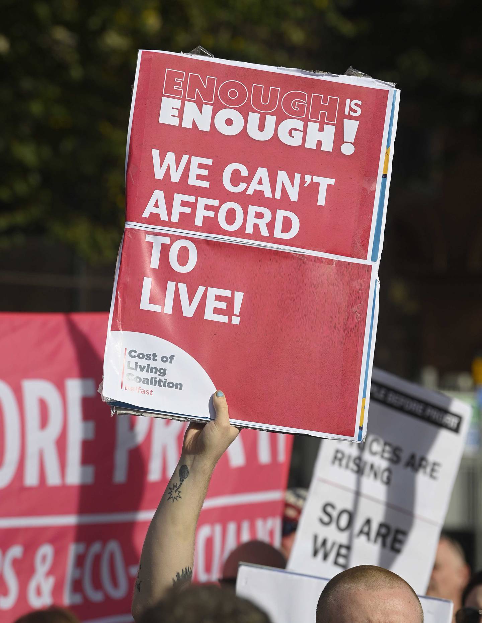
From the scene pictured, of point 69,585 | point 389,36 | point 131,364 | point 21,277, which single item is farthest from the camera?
point 389,36

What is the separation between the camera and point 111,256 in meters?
14.2

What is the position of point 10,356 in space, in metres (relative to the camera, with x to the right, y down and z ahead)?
(-0.95, 0.18, 6.41)

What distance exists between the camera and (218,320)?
448 cm

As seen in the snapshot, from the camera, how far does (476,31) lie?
21.4m

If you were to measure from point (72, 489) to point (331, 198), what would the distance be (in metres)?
2.36

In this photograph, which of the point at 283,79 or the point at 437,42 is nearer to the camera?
the point at 283,79

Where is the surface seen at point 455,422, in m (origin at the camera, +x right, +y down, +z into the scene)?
(0.94, 0.49, 6.86)

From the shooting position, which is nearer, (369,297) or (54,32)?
(369,297)

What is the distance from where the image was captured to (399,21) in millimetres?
20797

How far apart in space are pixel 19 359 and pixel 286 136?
87.7 inches

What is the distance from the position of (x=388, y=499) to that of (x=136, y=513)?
1089mm

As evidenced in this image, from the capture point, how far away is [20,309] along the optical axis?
11984 mm

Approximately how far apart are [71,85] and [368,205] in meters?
9.83

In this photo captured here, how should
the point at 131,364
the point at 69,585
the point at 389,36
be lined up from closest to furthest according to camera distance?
1. the point at 131,364
2. the point at 69,585
3. the point at 389,36

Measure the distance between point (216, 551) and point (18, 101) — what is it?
7050 millimetres

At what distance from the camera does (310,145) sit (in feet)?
15.1

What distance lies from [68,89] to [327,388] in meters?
9.95

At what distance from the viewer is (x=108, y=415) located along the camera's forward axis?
6.74m

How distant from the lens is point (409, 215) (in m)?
34.5

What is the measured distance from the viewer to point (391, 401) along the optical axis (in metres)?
6.96

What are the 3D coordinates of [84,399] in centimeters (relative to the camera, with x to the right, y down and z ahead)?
(-66, 37, 663)

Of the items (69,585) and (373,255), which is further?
(69,585)
